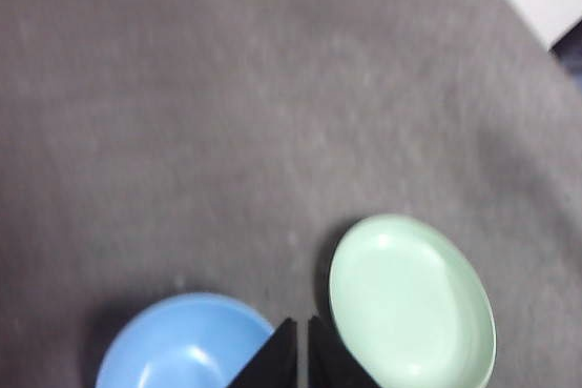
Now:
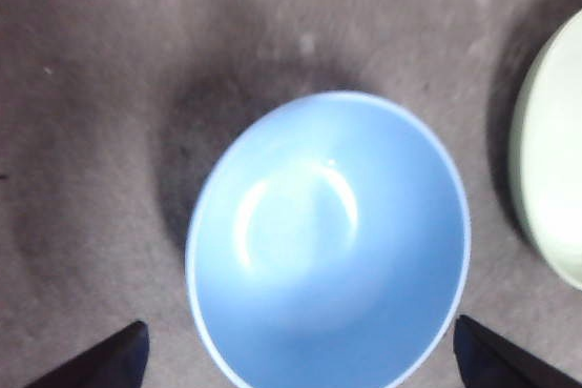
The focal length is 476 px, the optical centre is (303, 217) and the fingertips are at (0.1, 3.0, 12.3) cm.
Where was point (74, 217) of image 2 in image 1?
out of view
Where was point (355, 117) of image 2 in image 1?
[209, 315]
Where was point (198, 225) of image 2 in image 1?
out of view
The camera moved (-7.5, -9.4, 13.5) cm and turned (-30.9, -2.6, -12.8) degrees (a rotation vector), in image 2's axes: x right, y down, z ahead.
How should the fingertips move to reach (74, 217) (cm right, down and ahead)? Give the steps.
Same point in image 1: out of view, so can't triangulate
Depth ≈ 20.8 cm
Right of the camera = (x − centre x) × depth ÷ focal length = (74 − 303) × 20.8 ÷ 476 = -10.0 cm
Down from the camera = (y − centre y) × depth ÷ focal length = (217 − 217) × 20.8 ÷ 476 = 0.0 cm
From the fingertips = (right, down, depth) − fingertips = (-10.0, 0.0, 20.8) − (0.1, 3.0, 12.3) = (-10.1, -3.0, 8.5) cm
Would the fingertips close on that exact spot? no
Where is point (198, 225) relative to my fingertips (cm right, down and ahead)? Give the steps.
Same point in image 1: out of view, so can't triangulate
Depth ≈ 17.8 cm
Right of the camera = (x − centre x) × depth ÷ focal length = (198 − 303) × 17.8 ÷ 476 = -3.9 cm
Down from the camera = (y − centre y) × depth ÷ focal length = (225 − 217) × 17.8 ÷ 476 = 0.3 cm
From the fingertips = (right, down, depth) − fingertips = (-3.9, 0.3, 17.8) − (0.1, 3.0, 12.3) = (-4.0, -2.7, 5.5) cm
Would the fingertips close on that exact spot? no
